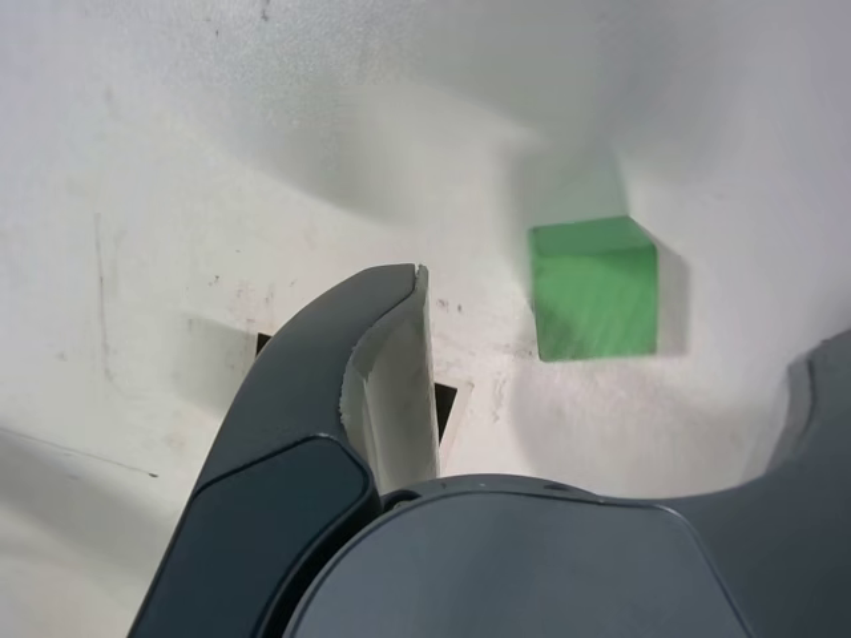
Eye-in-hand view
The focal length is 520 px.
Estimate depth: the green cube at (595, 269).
170 mm.
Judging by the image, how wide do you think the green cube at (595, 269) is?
Just about 40 mm.
